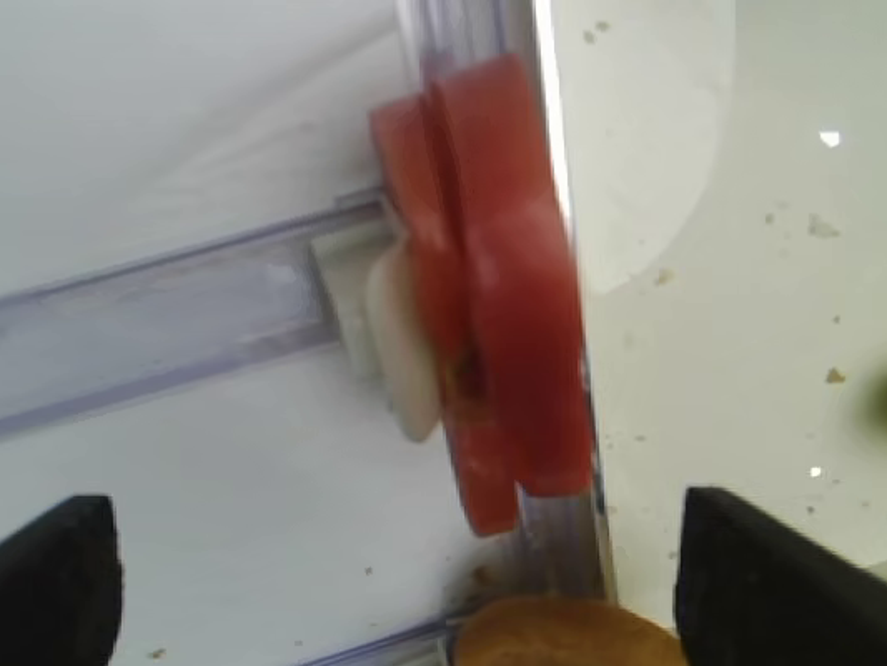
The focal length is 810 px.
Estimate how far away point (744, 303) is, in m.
0.225
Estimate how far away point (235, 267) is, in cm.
19.8
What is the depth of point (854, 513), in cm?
26.5
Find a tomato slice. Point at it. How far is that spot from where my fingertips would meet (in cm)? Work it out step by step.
Where the fingertips would meet: at (401, 548), depth: about 12.1 cm
Tomato slice: at (523, 300), depth: about 13.1 cm
Ahead = object depth - fingertip depth = 13.1 - 12.1 = 1.0 cm
Right of the fingertips: about 2.0 cm
Down from the fingertips: about -3.8 cm
Total distance = sqrt(ahead^2 + right^2 + down^2) = sqrt(1.0^2 + 2.0^2 + (-3.8)^2) = 4.4 cm
